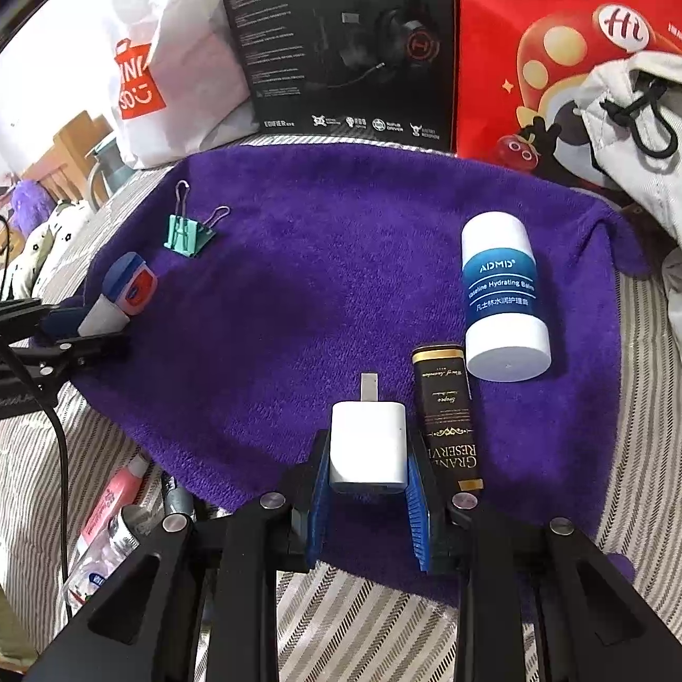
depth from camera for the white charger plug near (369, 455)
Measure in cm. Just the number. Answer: 10.4
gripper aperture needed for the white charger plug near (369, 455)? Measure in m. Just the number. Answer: 0.026
